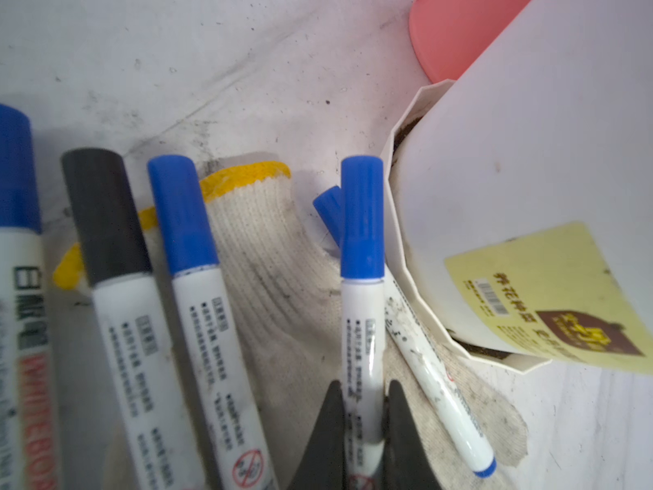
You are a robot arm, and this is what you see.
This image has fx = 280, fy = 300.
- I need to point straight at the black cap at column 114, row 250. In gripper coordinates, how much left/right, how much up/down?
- 6.8 centimeters left, 5.2 centimeters up.
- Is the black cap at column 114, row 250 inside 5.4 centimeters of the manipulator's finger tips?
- No.
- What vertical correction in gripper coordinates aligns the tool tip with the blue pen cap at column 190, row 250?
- 4.8 centimeters up.
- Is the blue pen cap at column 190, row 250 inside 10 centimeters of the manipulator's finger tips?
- Yes.
